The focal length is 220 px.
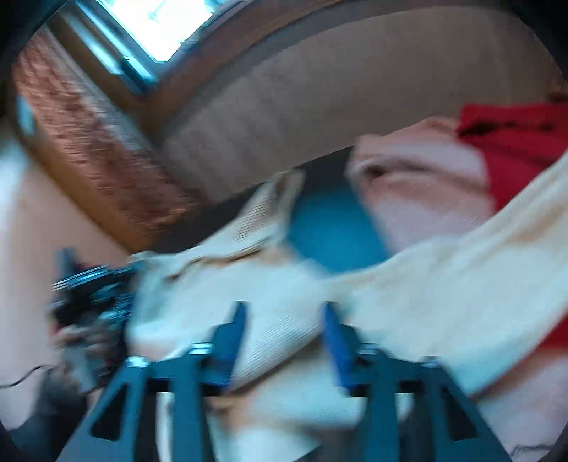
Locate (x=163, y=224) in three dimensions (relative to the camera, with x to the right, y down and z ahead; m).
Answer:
(-0.507, -0.079, 0.826)

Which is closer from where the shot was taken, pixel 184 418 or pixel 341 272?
pixel 184 418

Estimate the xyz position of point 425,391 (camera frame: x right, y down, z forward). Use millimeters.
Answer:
(48, 51, 49)

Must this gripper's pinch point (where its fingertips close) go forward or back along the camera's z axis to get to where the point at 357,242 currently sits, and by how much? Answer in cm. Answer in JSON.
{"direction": "forward", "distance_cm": 9.7}

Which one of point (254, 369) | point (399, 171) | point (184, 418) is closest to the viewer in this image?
point (184, 418)

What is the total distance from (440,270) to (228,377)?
0.169m

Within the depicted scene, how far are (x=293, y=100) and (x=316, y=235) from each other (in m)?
0.432

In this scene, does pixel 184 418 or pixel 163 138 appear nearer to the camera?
pixel 184 418

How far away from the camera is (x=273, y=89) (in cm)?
47.7

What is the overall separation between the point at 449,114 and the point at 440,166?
1.294ft

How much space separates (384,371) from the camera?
61mm

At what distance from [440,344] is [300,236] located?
0.693ft

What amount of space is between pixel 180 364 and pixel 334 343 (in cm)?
6.3

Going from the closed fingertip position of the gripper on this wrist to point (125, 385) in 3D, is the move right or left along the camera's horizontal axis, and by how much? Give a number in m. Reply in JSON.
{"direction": "left", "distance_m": 0.056}

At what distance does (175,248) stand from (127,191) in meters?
0.429

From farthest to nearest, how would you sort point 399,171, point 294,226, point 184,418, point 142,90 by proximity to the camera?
point 142,90 > point 294,226 > point 399,171 > point 184,418

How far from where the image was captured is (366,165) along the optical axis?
0.793ft

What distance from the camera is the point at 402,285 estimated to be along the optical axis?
6.25 inches

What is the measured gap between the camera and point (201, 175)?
76.8cm

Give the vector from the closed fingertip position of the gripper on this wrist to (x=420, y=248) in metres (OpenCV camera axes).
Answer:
(0.120, -0.031, 0.037)

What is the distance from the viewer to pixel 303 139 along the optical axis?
0.586 meters

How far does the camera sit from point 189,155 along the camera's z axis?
70.5 centimetres

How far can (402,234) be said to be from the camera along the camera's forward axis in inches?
7.48

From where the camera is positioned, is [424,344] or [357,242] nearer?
[424,344]

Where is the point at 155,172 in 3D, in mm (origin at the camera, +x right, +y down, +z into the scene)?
(-440, -240, 632)

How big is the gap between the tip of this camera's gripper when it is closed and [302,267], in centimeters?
11.9

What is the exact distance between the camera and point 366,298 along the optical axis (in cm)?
17.2
